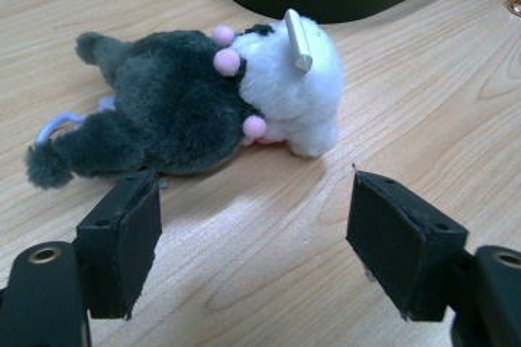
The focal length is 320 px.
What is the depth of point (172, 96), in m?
0.118
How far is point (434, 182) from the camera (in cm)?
14.7
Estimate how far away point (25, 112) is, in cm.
17.8
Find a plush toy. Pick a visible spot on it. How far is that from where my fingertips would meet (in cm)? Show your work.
Where the fingertips would meet: pixel (252, 194), depth ~ 11.4 cm
Plush toy: pixel (229, 90), depth ~ 12.5 cm
Forward = object depth - fingertip depth = 12.5 - 11.4 = 1.1 cm
Right of the fingertips ~ -0.8 cm
Down from the fingertips ~ -4.1 cm
Distance = sqrt(forward**2 + right**2 + down**2) = sqrt(1.1**2 + (-0.8)**2 + (-4.1)**2) = 4.3 cm
